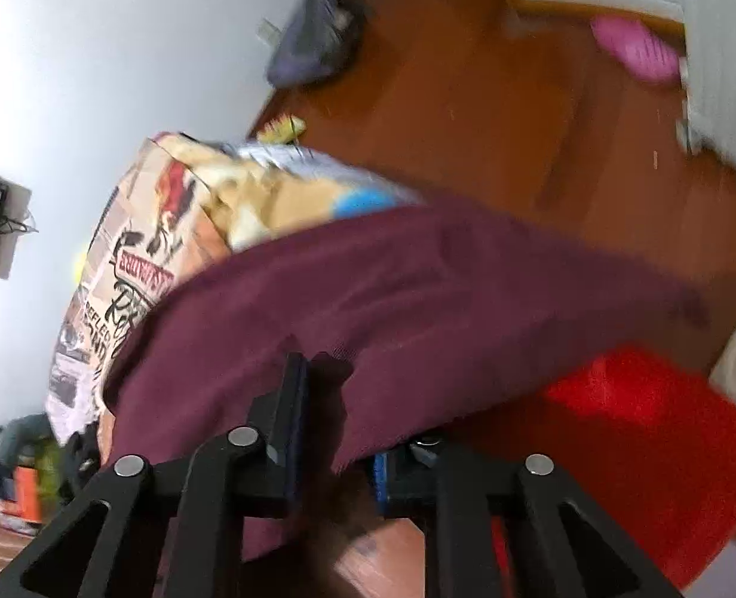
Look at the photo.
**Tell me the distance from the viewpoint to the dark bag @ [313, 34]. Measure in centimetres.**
It's about 107.1 centimetres away.

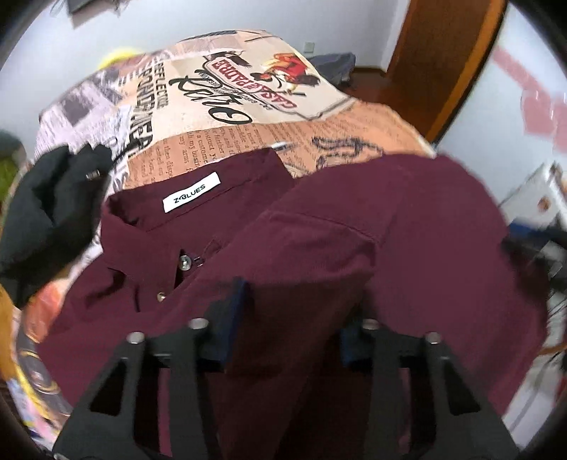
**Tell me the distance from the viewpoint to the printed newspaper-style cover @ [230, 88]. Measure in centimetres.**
It's about 35.6 centimetres away.

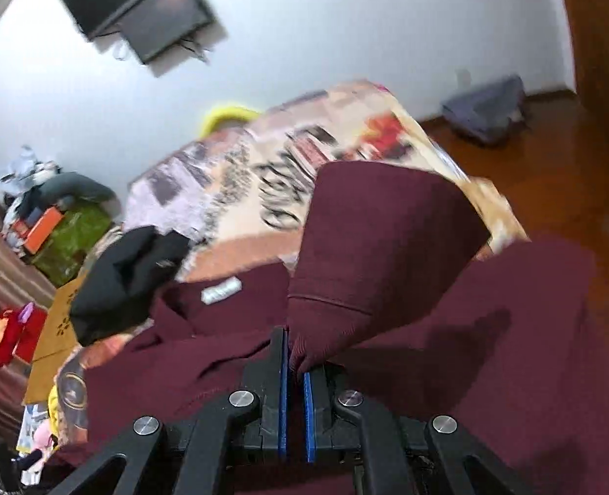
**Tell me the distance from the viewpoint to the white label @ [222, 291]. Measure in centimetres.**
It's about 37.9 centimetres away.

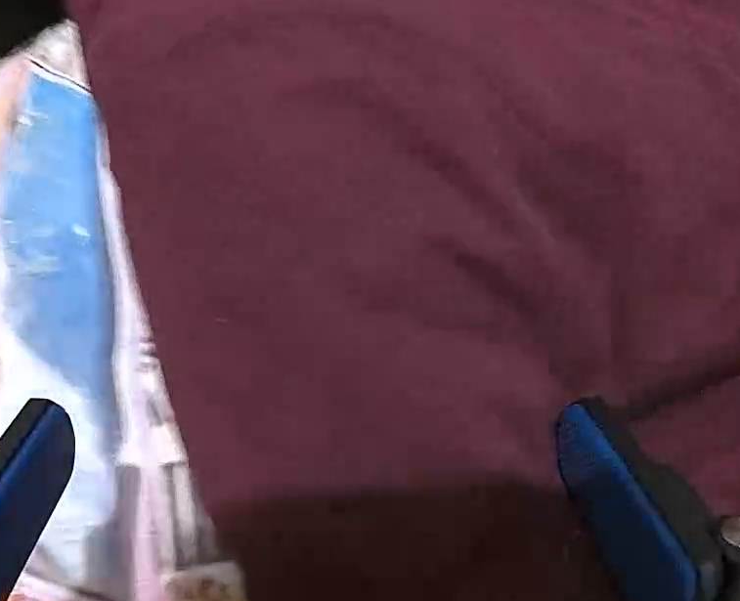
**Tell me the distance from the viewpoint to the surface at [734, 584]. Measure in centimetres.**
It's about 6.1 centimetres away.

